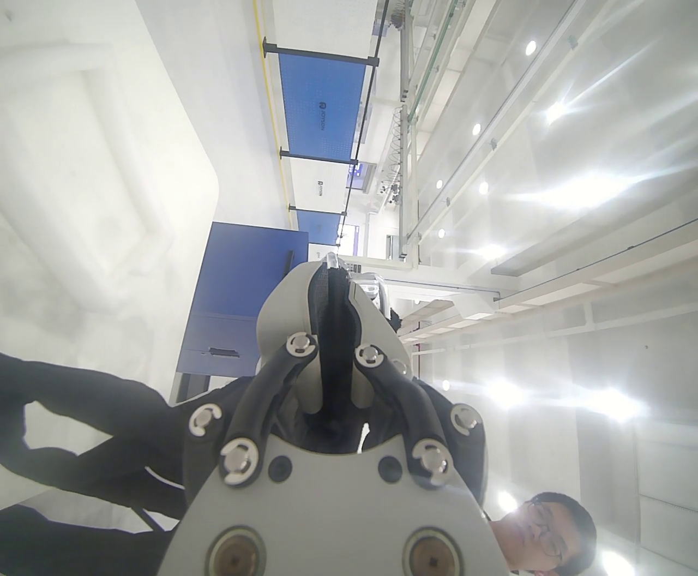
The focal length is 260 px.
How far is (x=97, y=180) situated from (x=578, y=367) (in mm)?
5678

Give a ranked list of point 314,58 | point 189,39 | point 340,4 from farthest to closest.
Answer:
1. point 314,58
2. point 340,4
3. point 189,39

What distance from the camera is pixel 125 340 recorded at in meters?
0.37

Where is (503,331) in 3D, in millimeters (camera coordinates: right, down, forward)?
(3486, 929, 5444)

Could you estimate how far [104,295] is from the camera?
0.28 metres

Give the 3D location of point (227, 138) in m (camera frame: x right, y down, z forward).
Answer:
(-0.889, -1.182, 2.021)

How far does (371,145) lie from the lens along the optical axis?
6025mm

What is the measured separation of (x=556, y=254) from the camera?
430.3 cm

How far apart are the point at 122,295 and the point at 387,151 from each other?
686.7 centimetres

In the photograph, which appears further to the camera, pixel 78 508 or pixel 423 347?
pixel 423 347

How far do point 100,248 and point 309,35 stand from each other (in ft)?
10.07

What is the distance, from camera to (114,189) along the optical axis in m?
0.31

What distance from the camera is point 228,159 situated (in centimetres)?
211.2

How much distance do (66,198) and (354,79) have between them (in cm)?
323.5

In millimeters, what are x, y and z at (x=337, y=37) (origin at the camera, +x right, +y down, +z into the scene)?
(-15, -2337, 2321)

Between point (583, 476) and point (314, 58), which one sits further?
point (583, 476)

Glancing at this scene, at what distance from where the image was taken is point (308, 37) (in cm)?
233.8

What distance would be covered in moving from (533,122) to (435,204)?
2143mm

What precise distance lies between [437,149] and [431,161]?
0.28m

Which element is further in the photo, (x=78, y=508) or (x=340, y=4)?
(x=340, y=4)

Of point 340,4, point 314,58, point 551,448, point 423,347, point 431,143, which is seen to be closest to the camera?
point 340,4

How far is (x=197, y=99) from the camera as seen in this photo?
1536mm

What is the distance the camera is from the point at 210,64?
158.9cm
